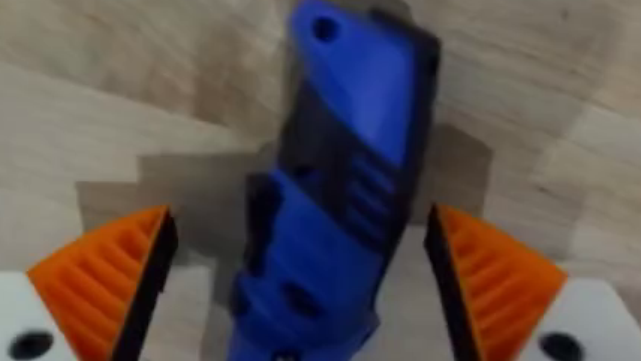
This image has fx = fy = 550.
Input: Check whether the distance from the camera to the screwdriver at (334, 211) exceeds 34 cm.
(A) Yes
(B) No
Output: (B) No
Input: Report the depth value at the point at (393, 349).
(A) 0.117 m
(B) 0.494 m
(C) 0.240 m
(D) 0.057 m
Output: (C) 0.240 m
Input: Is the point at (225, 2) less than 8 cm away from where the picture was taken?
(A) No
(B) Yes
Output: (A) No
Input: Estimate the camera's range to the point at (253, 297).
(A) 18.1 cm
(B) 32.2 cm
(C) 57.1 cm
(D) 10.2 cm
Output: (A) 18.1 cm
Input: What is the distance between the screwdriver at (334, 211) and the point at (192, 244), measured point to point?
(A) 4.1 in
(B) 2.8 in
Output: (B) 2.8 in
